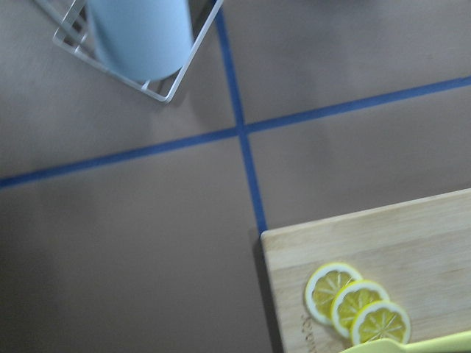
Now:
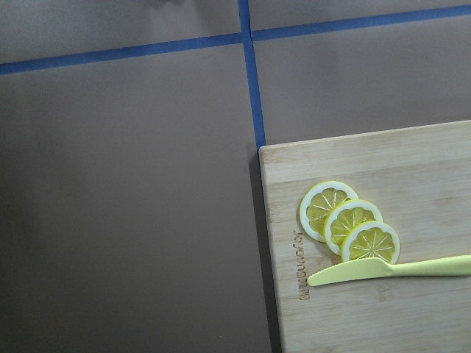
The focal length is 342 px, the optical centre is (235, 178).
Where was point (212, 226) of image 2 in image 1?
[221, 313]
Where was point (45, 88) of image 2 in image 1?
[58, 193]
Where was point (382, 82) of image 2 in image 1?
[374, 161]
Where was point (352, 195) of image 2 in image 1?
[355, 276]
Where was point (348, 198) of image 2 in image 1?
[352, 279]
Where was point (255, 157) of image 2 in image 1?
[258, 242]
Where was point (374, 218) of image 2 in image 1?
[380, 298]
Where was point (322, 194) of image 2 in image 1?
[326, 277]
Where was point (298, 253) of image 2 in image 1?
[308, 338]
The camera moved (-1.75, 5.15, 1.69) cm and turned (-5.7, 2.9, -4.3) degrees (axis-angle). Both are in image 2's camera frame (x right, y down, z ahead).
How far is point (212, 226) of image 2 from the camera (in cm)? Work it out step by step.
Same point in image 1: (221, 313)
Lens distortion: small
Without the rotation = (221, 313) rotated by (5.7, -2.9, 4.3) degrees = (196, 274)
Shift in y = 274 − 226 = 48 px
Pixels from centre = 274 − 178 = 96 px
Depth = (focal length × move down − pixels from centre × move ahead) / shift = (342 × 5.15 − 96 × 1.69) / 48 = (1761.3 − 162.24) / 48 = 1599.06 / 48 = 33.3 cm
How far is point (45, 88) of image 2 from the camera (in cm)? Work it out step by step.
Same point in image 1: (58, 193)
Lens distortion: small
Without the rotation = (58, 193) rotated by (5.7, -2.9, 4.3) degrees = (36, 145)
Shift in y = 145 − 88 = 57 px
Pixels from centre = 145 − 178 = -33 px
Depth = (focal length × move down − pixels from centre × move ahead) / shift = (342 × 5.15 − (-33) × 1.69) / 57 = (1761.3 − (-55.77)) / 57 = 1817.07 / 57 = 31.9 cm
